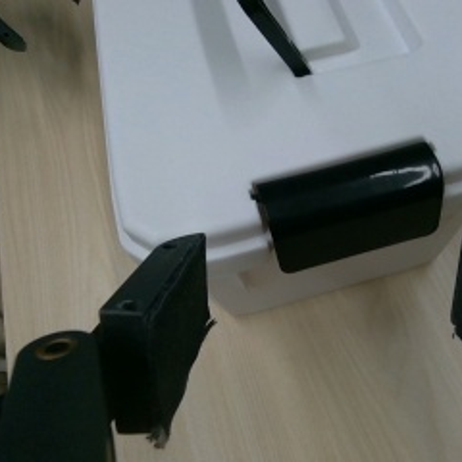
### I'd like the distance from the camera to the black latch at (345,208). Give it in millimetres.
154 millimetres

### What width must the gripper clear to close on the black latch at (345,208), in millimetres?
37 millimetres

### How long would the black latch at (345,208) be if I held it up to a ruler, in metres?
0.066 metres

